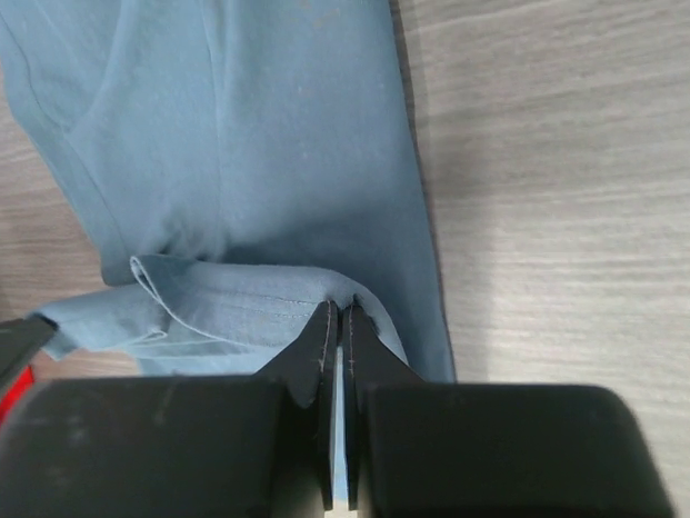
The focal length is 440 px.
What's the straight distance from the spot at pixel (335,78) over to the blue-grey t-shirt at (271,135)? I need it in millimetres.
roughly 42 mm
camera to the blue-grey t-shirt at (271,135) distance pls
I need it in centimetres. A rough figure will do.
It's about 21 cm away.
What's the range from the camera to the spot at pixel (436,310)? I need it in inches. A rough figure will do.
Estimated at 8 in.
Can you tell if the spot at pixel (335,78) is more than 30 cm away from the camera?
No.
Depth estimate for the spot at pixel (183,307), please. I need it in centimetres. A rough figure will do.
Depth: 21 cm.
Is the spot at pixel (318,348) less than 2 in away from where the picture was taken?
No.
